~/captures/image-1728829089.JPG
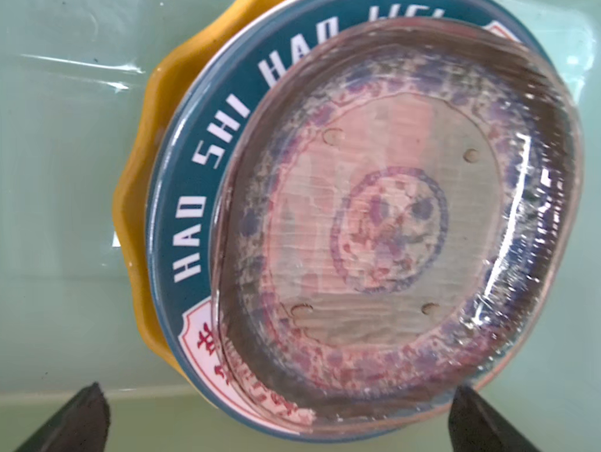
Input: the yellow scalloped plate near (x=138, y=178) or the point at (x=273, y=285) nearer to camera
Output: The yellow scalloped plate near (x=138, y=178) sits closer.
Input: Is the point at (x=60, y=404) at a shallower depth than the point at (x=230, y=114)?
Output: Nope.
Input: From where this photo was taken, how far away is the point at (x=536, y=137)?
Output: It's 16 centimeters away.
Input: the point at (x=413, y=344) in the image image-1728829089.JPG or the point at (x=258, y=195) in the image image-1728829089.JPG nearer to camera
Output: The point at (x=258, y=195) in the image image-1728829089.JPG.
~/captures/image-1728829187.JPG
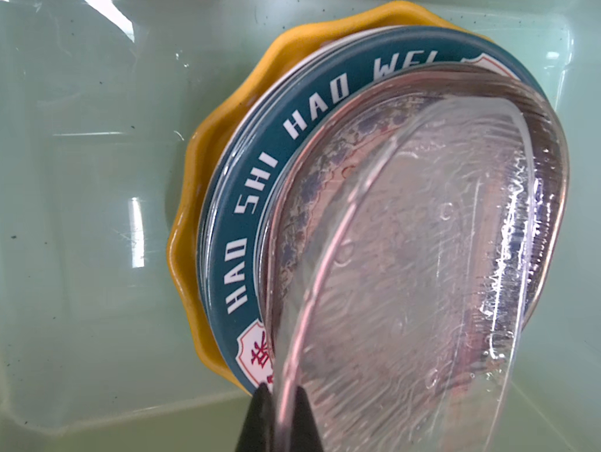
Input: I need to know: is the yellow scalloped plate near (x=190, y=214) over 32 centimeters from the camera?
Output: Nope.
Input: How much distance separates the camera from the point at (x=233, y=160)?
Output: I'd say 14 centimeters.
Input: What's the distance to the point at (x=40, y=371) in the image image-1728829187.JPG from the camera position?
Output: 19 centimeters, roughly.
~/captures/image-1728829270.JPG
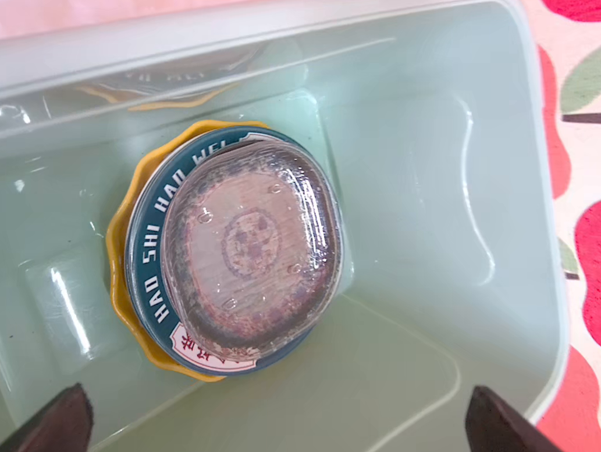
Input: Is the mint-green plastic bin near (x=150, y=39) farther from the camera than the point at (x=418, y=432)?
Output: Nope.
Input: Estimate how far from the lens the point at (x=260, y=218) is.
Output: 32 centimeters or so.
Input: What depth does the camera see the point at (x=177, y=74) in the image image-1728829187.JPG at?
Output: About 16 centimeters from the camera.
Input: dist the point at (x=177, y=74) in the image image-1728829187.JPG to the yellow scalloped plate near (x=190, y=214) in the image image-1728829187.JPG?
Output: They're about 6 centimeters apart.
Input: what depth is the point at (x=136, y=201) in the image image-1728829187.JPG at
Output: Maybe 17 centimeters.
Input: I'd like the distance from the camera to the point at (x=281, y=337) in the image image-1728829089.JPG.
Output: Approximately 16 centimeters.
